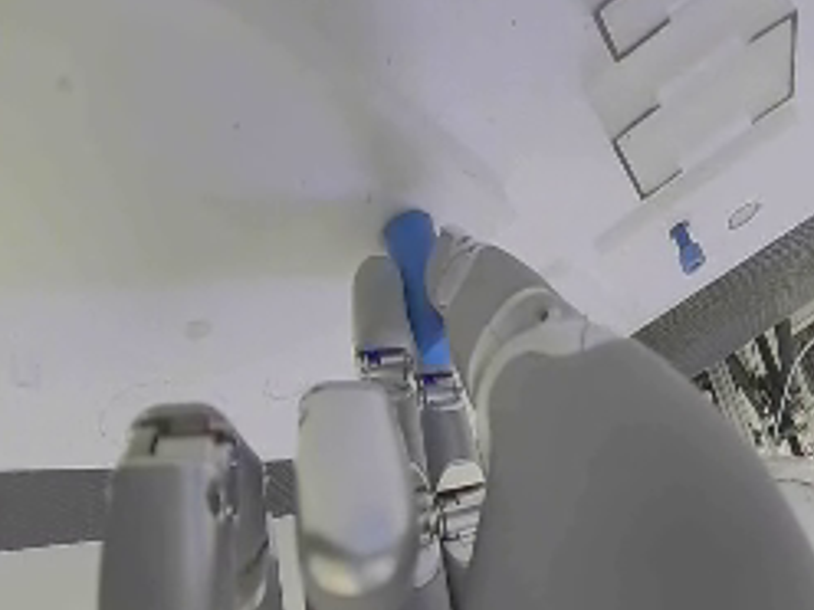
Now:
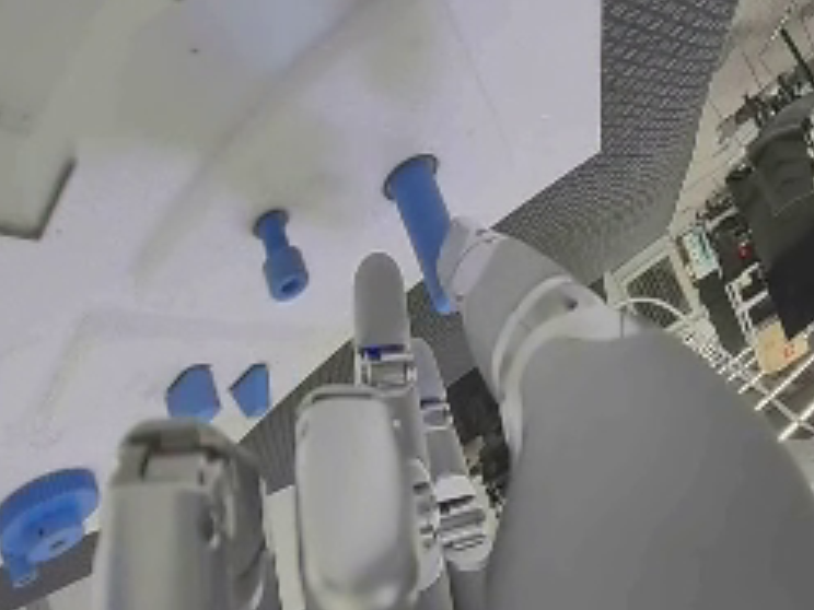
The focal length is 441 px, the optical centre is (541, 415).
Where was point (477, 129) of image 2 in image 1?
[778, 186]
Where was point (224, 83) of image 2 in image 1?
[700, 143]
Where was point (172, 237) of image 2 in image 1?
[627, 219]
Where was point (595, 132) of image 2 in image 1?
out of view
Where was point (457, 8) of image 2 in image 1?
[795, 121]
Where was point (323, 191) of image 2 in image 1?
[701, 212]
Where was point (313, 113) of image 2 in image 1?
[722, 167]
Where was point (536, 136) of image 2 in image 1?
[801, 193]
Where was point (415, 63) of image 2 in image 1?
[770, 148]
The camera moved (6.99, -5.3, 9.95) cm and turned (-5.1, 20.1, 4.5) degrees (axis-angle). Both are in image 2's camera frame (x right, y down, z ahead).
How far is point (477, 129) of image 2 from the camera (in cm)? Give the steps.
In image 1: (778, 186)
Lens distortion: too large to triangulate
Depth ≈ 14.9 cm
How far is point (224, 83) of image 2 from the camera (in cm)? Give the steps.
In image 1: (700, 143)
Lens distortion: too large to triangulate
Depth ≈ 7.3 cm
